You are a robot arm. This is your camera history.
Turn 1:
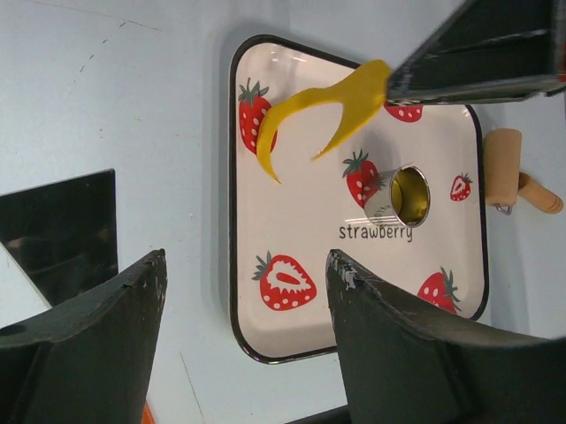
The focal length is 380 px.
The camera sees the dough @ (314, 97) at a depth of 0.288 m.
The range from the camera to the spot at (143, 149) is 0.263 m.
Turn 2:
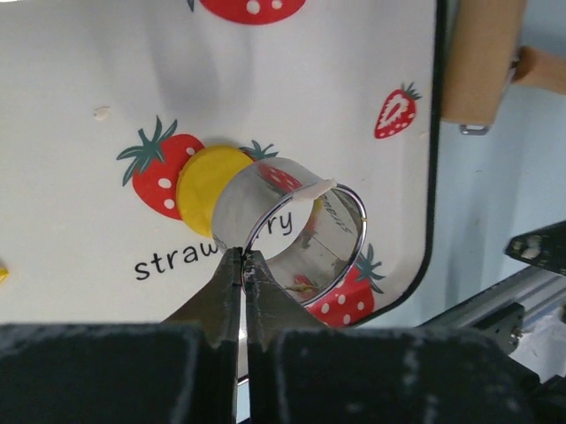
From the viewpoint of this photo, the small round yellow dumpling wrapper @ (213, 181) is 0.219 m away.
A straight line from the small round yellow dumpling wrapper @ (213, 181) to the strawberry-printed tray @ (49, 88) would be 0.094 m long.
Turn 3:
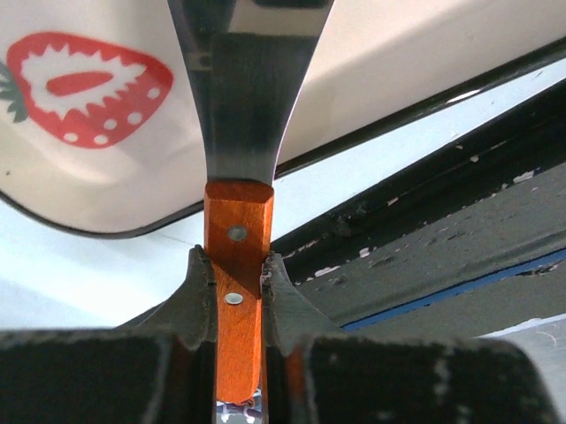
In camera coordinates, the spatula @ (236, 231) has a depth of 0.126 m.
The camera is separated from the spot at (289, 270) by 0.223 m.
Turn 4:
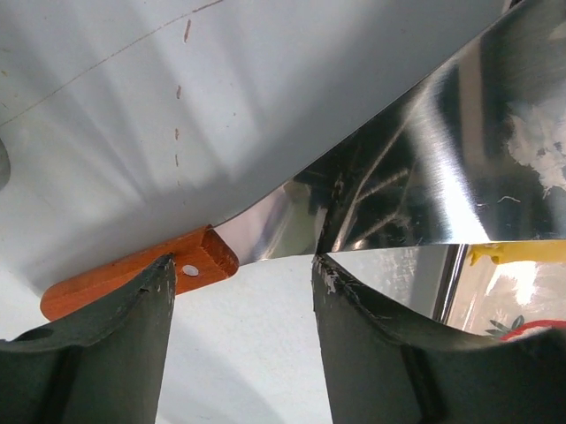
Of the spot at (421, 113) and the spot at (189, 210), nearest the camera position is the spot at (421, 113).
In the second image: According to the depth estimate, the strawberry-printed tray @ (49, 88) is 0.166 m from the camera.
